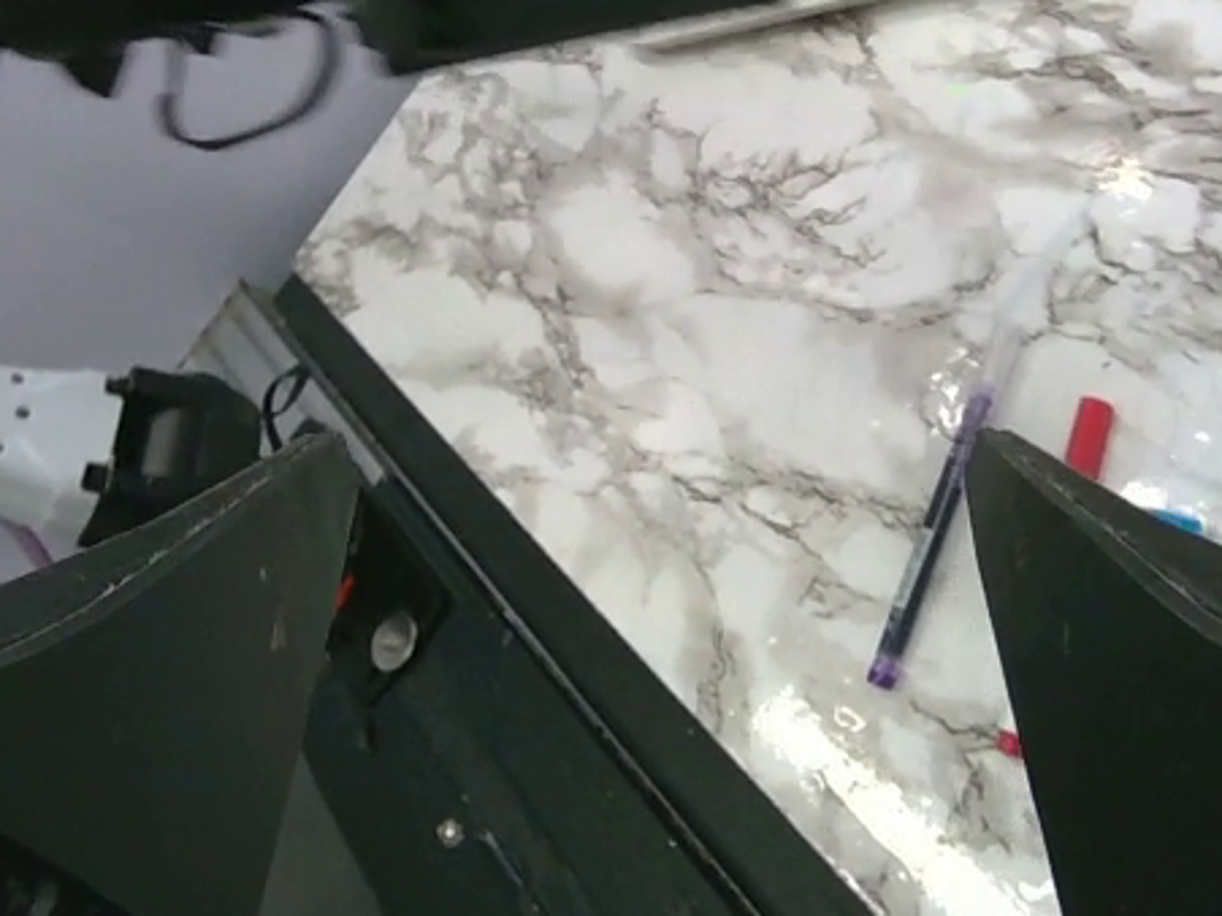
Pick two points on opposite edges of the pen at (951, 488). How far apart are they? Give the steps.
Actual size ≈ 14.3 cm
Edge pixels: (879, 686), (1010, 328)
Size in pixels = √((1010 − 879)² + (686 − 328)²) = 381 px
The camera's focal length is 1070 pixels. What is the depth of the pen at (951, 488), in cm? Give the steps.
Depth = focal length × actual size / size in pixels = 1070 × 14.3 / 381 = 40.2 cm
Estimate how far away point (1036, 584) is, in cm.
11.7
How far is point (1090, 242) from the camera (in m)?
0.407
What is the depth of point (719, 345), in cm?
49.5
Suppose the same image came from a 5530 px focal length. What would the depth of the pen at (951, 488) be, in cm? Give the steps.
Depth = focal length × actual size / size in pixels = 5530 × 14.3 / 381 = 207.6 cm
